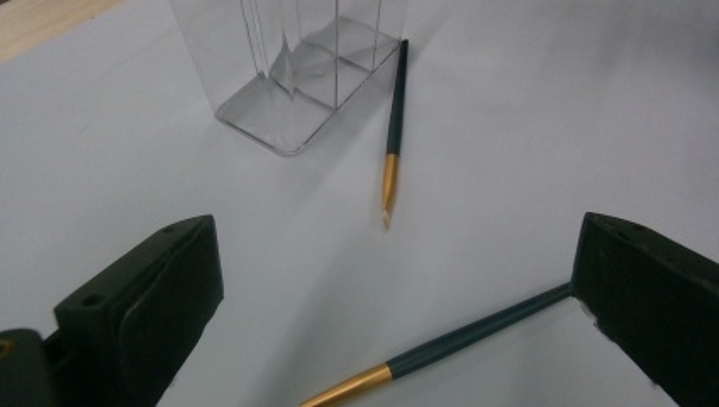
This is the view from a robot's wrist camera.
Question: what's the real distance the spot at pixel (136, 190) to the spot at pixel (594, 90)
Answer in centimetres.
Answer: 28.2 cm

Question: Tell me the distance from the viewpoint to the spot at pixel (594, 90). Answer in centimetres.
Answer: 24.2 cm

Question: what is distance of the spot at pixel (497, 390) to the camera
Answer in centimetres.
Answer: 14.4 cm

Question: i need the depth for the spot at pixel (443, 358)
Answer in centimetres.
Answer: 14.9 cm

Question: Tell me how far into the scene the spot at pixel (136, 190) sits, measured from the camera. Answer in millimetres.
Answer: 183 mm

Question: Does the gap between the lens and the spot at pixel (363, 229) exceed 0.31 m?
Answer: no

